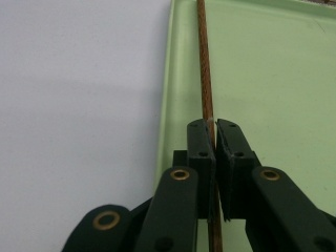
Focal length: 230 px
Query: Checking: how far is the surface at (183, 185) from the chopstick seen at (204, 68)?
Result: Around 11.0 cm, point to point.
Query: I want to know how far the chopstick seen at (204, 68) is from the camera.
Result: Estimated at 15.8 cm.
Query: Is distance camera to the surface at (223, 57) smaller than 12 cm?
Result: no
